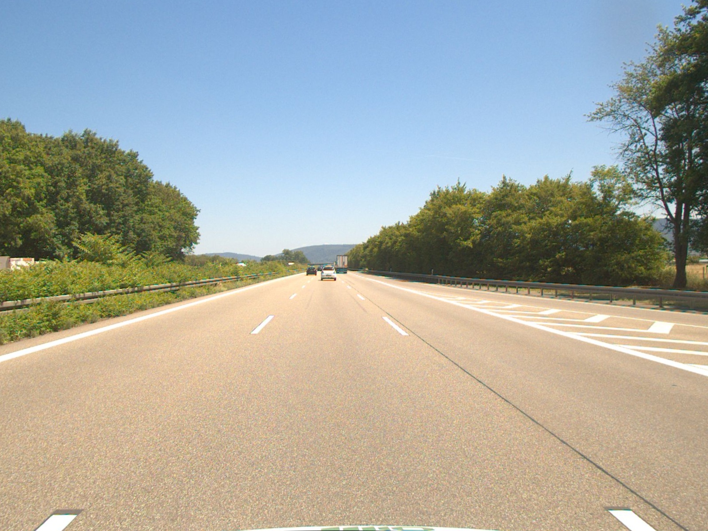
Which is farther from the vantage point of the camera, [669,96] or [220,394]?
[669,96]

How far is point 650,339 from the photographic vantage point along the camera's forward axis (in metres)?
15.7

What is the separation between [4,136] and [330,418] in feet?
259

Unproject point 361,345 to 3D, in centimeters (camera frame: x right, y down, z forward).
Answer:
(15, 150, 1401)

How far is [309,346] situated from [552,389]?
5812 mm

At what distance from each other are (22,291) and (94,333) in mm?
1768

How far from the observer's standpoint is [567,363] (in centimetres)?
1149

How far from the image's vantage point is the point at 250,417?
721cm

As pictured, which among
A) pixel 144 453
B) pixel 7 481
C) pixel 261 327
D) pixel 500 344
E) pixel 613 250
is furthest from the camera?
pixel 613 250

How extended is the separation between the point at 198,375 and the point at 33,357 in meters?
3.39

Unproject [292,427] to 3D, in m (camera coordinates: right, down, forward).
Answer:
(-0.59, 1.48, 6.88)

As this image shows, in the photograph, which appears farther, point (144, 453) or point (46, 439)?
point (46, 439)

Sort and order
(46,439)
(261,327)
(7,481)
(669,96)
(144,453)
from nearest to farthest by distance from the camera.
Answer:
(7,481) < (144,453) < (46,439) < (261,327) < (669,96)

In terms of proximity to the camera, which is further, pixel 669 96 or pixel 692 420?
pixel 669 96

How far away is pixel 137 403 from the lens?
25.7 ft

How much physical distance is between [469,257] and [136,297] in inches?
1965

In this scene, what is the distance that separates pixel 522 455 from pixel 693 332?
43.8 feet

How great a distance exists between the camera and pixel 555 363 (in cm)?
1165

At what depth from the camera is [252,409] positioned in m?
7.69

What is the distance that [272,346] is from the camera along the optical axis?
13.7 metres

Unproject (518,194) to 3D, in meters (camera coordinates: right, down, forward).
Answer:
(15.34, -6.29, 66.82)

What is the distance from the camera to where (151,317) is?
2114 cm

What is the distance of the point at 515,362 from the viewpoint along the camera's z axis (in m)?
11.6
